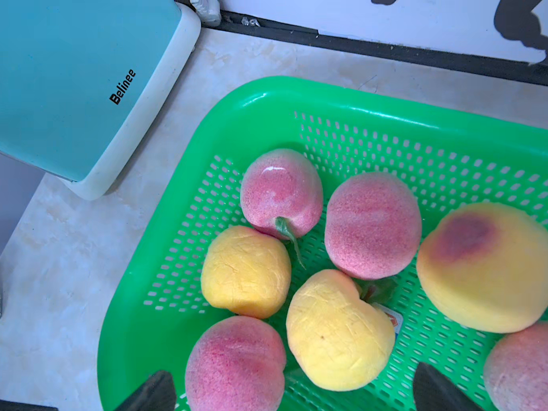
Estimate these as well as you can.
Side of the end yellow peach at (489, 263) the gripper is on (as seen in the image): left
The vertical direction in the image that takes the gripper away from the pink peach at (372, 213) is down.
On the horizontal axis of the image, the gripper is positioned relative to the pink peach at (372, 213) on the left.
